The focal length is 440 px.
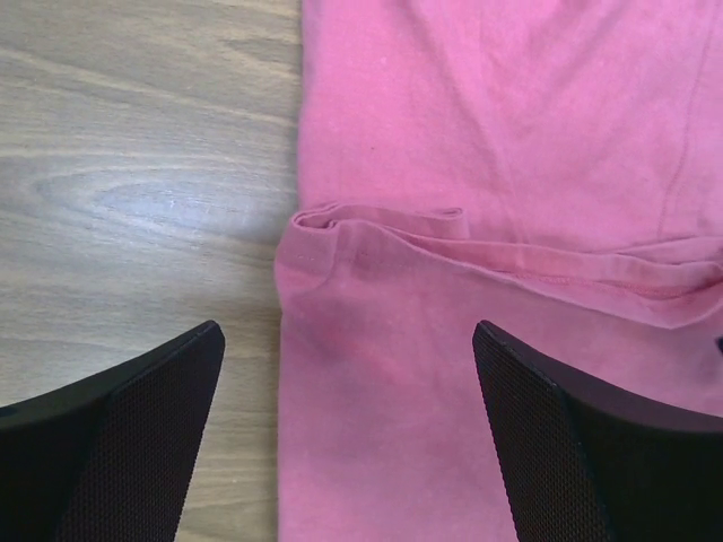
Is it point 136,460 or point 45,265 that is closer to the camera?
point 136,460

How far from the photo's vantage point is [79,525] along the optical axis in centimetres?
7.6

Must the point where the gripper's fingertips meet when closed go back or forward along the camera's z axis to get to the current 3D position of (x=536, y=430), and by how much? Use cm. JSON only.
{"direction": "back", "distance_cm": 5.3}

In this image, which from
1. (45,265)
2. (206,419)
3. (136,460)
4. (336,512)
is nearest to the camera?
(136,460)

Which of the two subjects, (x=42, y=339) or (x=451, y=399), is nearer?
(x=42, y=339)

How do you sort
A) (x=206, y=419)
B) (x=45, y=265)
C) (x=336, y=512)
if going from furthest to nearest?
(x=336, y=512)
(x=45, y=265)
(x=206, y=419)

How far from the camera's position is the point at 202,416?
0.131m

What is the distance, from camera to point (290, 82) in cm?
20.1

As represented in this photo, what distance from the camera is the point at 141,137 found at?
191mm

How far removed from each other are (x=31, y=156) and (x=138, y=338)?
0.088 m

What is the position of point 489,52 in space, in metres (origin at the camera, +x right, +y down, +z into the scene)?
(0.062, -0.112, 0.219)

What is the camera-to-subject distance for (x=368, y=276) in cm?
21.6

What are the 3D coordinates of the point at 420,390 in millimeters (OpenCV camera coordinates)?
(29, 58, 226)

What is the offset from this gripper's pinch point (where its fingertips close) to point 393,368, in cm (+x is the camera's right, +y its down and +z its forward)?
(2.1, 2.8, 7.3)

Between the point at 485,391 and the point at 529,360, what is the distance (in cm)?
3.7

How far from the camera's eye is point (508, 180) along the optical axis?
8.91 inches

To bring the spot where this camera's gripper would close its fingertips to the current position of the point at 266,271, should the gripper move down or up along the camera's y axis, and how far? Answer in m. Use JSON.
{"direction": "up", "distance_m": 0.021}

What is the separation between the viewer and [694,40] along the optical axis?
0.241 meters

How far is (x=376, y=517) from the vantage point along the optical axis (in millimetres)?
228

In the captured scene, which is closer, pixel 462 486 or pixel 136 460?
pixel 136 460

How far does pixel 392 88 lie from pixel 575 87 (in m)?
0.099

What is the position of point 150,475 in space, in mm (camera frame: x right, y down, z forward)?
(-49, 46, 100)

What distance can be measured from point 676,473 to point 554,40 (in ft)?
0.764

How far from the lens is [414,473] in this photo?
0.230m

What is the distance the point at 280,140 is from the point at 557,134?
0.142m

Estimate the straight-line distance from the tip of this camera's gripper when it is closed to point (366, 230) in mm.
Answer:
77

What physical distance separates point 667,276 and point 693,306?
2.4cm
